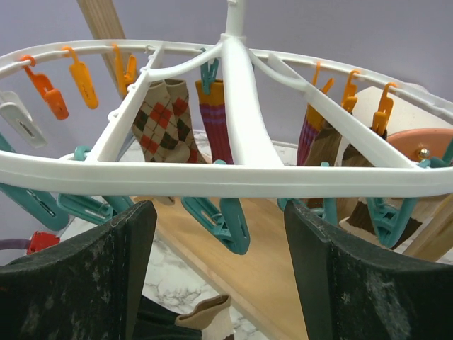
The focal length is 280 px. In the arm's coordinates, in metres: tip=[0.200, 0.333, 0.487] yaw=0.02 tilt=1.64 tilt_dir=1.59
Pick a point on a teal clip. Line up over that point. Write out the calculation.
Teal clip: at (230, 227)
Where the gripper would land: (219, 217)
Gap right in the picture ≈ 0.006 m
Gap up in the picture ≈ -0.003 m
Picture right, in the arm's axes = (cos(yaw), sin(yaw)) = (cos(0.02), sin(0.02)) = (1.000, 0.020)
Picture up, in the arm's axes = (-sin(yaw), cos(yaw)) = (-0.020, 1.000)
Move = gap right * picture right + gap up * picture up = 0.006 * (1.000, 0.020) + (-0.003) * (-0.020, 1.000) = (0.006, -0.003) m
Goal = tip + move = (0.200, 0.333) + (0.006, -0.003) = (0.206, 0.330) m
Length of the move = sqrt(0.006^2 + (-0.003)^2) = 0.007 m
Lined up before the move (within 0.02 m)? 0.007 < 0.02, so yes
